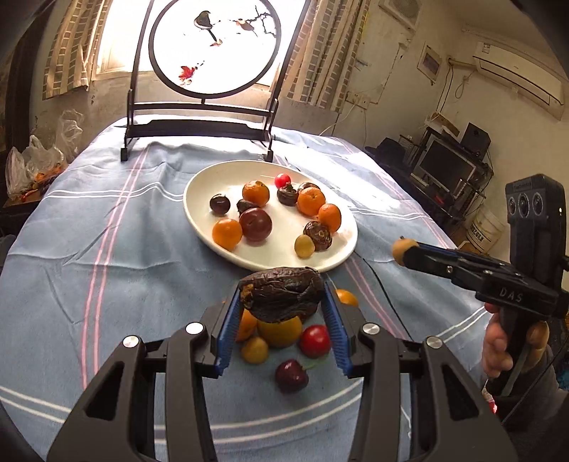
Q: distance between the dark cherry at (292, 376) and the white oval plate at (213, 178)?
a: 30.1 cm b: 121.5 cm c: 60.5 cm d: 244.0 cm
a: 30.1 cm
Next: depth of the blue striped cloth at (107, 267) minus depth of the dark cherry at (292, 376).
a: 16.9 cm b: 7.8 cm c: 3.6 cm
c: 3.6 cm
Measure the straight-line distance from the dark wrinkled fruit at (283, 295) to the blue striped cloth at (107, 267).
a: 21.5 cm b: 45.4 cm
a: 21.5 cm
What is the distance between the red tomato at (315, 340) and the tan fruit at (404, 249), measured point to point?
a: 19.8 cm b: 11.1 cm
b: 11.1 cm
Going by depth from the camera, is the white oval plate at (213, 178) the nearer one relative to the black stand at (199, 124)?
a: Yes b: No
a: Yes
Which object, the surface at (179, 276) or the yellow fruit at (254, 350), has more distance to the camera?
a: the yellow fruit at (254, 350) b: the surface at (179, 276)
b: the surface at (179, 276)
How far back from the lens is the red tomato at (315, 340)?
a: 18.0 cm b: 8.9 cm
a: 18.0 cm
